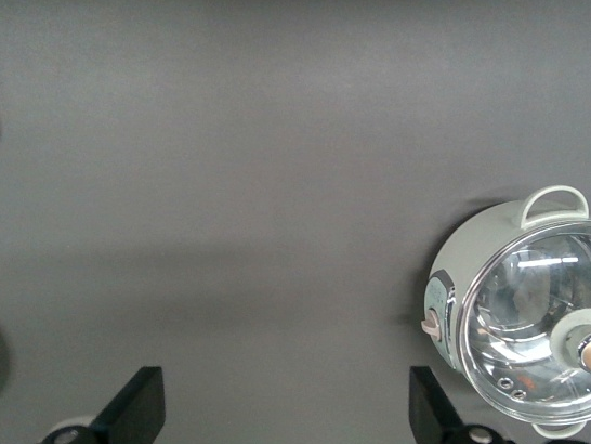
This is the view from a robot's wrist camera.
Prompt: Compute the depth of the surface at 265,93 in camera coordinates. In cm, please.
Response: The depth is 52.7 centimeters.

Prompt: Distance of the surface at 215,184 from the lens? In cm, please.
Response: Roughly 55.3 centimeters from the viewpoint.

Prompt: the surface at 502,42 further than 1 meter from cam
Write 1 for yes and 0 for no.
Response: 0

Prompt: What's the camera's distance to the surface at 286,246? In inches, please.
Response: The camera is 22.4 inches from the surface at 286,246.

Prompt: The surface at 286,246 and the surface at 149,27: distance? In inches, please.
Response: Estimated: 12.6 inches.

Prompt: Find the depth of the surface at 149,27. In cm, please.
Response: Estimated at 51.6 centimeters.

